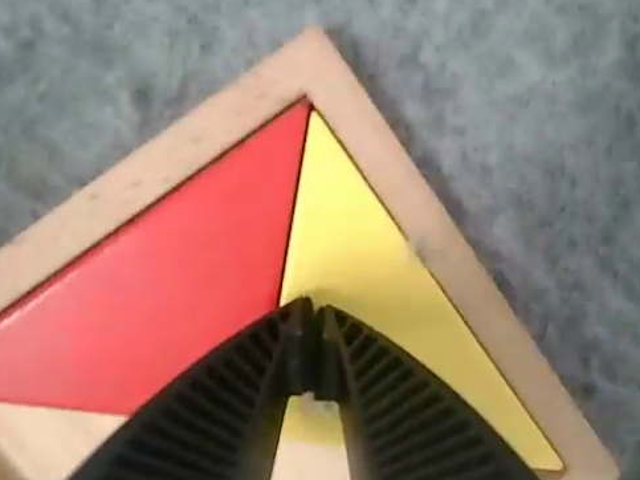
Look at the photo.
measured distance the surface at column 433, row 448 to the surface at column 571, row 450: 2.6 inches
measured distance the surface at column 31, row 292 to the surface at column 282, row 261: 2.0 inches
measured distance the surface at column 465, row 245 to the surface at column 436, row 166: 0.7 inches
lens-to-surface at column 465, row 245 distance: 5.1 inches
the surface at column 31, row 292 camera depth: 5.0 inches
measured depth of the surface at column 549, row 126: 5.1 inches
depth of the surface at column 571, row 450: 5.4 inches
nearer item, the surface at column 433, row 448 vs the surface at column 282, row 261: The surface at column 433, row 448
